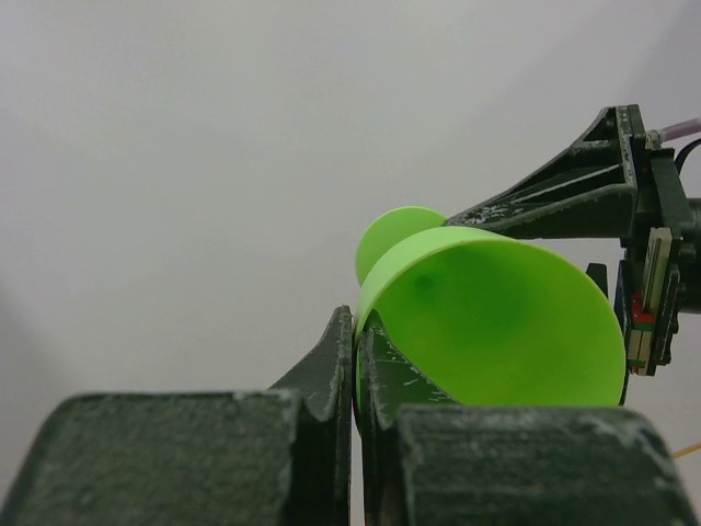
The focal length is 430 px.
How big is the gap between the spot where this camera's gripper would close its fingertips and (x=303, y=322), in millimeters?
392

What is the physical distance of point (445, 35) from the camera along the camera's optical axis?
0.544 m

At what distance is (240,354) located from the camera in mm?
523

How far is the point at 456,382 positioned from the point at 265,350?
38.9cm

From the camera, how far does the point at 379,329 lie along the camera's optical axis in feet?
0.398

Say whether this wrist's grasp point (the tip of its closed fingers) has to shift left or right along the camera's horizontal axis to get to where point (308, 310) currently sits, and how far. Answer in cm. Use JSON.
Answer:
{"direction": "left", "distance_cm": 6.0}

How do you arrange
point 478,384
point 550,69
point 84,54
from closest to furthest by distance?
point 478,384, point 84,54, point 550,69

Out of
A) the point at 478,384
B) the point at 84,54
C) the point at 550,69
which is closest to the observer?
the point at 478,384

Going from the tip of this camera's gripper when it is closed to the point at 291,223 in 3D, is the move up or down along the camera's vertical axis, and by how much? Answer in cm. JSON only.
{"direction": "up", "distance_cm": 6.9}

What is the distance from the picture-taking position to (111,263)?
1.646ft

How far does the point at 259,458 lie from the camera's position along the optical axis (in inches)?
1.23

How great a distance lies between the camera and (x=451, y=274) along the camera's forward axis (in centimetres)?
19.1

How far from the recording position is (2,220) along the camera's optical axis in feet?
1.604

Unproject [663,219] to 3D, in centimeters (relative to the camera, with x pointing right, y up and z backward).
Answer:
(13.5, 1.9, -18.6)

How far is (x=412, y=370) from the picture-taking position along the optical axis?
9.1cm

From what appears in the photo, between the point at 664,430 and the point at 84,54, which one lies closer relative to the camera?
the point at 84,54

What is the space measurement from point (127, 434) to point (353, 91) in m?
0.549

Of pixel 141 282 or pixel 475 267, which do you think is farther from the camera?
pixel 141 282

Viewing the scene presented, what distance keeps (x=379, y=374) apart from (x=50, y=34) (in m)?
0.603

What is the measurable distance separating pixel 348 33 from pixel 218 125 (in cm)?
19.8

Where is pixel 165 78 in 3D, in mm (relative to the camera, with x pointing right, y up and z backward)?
(-226, 220, -503)

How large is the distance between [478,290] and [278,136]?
408 mm

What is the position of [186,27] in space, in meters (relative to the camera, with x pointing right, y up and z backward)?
(-0.201, 0.280, -0.503)

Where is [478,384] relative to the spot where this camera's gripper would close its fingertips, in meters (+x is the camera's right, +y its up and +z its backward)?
(0.048, -0.029, -0.020)

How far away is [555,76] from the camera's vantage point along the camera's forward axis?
22.13 inches

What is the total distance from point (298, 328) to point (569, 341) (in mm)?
420

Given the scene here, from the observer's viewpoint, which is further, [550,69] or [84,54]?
[550,69]
